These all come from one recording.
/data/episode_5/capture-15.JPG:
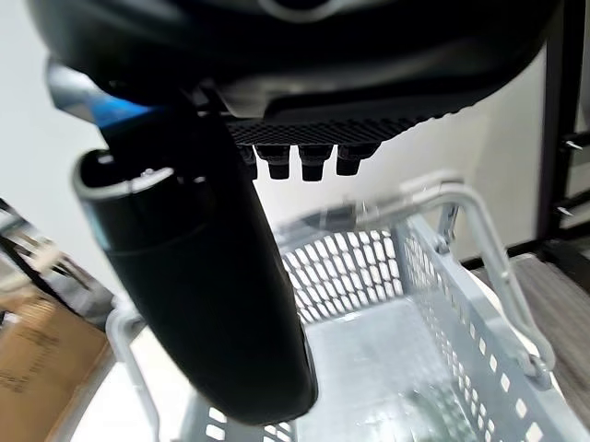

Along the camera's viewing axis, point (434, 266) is 0.30 m out.
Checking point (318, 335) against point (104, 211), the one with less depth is point (104, 211).
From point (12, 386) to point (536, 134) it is 1.68 m.
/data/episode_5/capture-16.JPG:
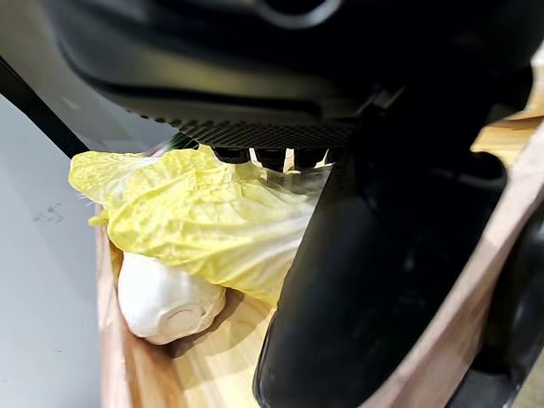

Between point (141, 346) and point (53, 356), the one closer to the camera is point (141, 346).
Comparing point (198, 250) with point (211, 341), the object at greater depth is point (211, 341).
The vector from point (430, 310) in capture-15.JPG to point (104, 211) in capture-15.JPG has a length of 0.42 m.
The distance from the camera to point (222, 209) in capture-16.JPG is 0.15 m.
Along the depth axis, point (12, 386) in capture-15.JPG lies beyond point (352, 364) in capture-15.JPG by 0.49 m.
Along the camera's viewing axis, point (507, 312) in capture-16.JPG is 0.11 m out.
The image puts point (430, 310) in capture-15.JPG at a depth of 0.38 m.
